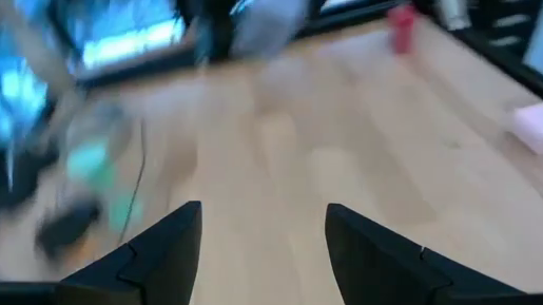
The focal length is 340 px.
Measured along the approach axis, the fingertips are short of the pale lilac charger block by 23.1 cm.
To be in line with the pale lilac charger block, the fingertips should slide 29.5 cm to the right.
